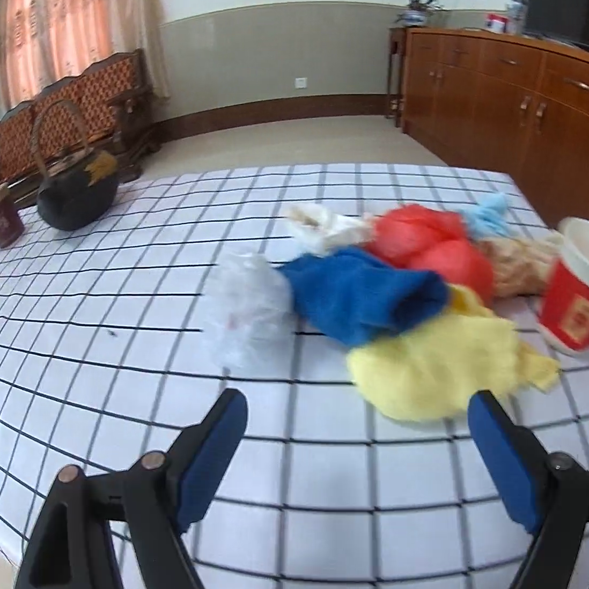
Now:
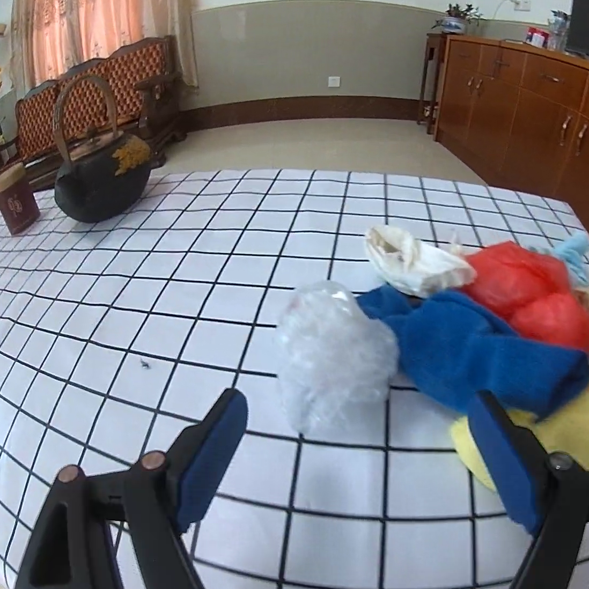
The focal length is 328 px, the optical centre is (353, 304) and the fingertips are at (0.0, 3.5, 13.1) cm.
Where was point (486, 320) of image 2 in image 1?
[370, 264]
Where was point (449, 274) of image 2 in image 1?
[349, 233]
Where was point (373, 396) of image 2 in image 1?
[270, 331]
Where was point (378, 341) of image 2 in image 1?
[272, 286]
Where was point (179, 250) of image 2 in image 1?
[142, 244]
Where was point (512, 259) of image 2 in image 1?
[408, 216]
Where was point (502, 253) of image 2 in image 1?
[401, 213]
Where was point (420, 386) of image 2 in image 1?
[323, 329]
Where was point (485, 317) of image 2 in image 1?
[371, 263]
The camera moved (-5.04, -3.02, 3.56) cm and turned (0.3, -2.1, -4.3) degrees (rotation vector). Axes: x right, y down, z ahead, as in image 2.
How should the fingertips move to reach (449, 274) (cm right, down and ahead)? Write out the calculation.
Match in image 1: (349, 233)
Lens distortion: small
Corrected for the turn = (349, 233) rotated by (-0.3, 2.1, 4.3) degrees = (366, 235)
Parallax in x = 366 - 449 = -83 px
Pixels from centre = 366 - 353 = 13 px
Depth = (focal length * move right - pixels from centre * move ahead) / parallax = (328 * (-5.04) - 13 * 3.56) / (-83) = (-1653.12 - 46.28) / (-83) = -1699.4 / (-83) = 20.5 cm
Right of the camera ≈ 6.2 cm
Down from the camera ≈ -2.0 cm
From the fingertips = (right, down, depth) - fingertips = (6.2, -2.0, 20.5) - (0.0, 3.5, 13.1) = (6.2, -5.5, 7.4) cm
Between the fingers? no
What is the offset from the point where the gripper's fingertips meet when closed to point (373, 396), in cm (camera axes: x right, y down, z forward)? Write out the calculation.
Match in image 1: (270, 331)
Lens distortion: small
Corrected for the turn = (270, 331) rotated by (-0.3, 2.1, 4.3) degrees = (281, 327)
Parallax in x = 281 - 373 = -92 px
Pixels from centre = 281 - 353 = -72 px
Depth = (focal length * move right - pixels from centre * move ahead) / parallax = (328 * (-5.04) - (-72) * 3.56) / (-92) = (-1653.12 - (-256.32)) / (-92) = -1396.8 / (-92) = 15.2 cm
Right of the camera ≈ 0.9 cm
Down from the camera ≈ 4.4 cm
From the fingertips = (right, down, depth) - fingertips = (0.9, 4.4, 15.2) - (0.0, 3.5, 13.1) = (0.9, 0.9, 2.1) cm
Between the fingers? no
